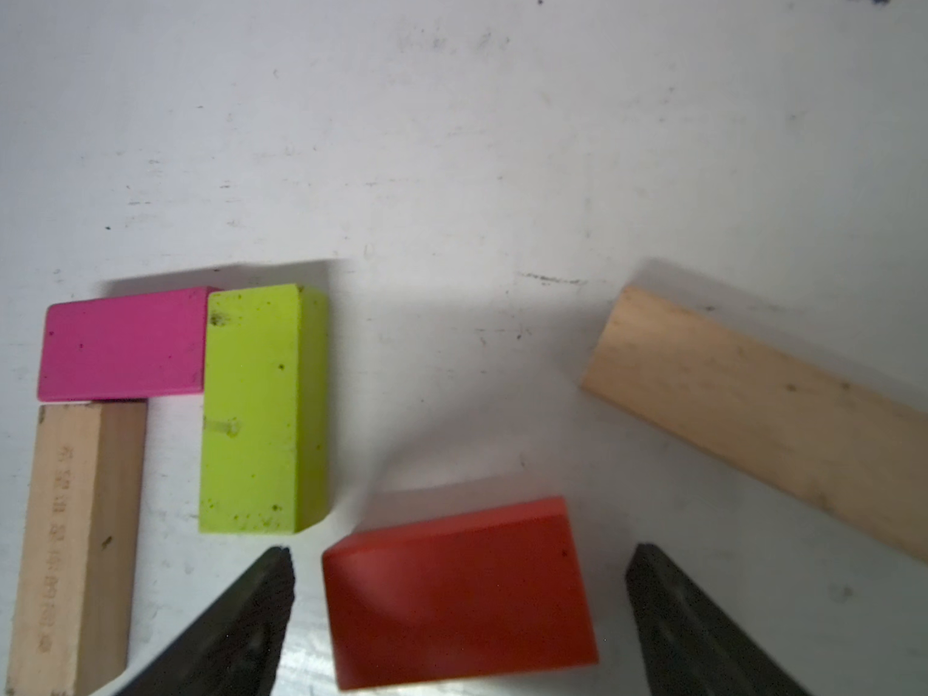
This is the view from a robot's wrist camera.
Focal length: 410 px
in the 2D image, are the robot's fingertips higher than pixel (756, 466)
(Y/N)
N.

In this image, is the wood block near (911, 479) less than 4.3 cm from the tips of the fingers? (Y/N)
N.

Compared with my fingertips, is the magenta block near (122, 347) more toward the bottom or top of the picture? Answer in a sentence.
The magenta block near (122, 347) is nearer the top of the picture than the fingertips.

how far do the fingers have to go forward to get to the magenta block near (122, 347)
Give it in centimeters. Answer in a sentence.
In the gripper's forward direction, the gap from the tips to the magenta block near (122, 347) measures 4.3 cm.

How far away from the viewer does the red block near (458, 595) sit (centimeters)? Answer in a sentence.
From where the picture was taken, the red block near (458, 595) is about 9.2 cm away.

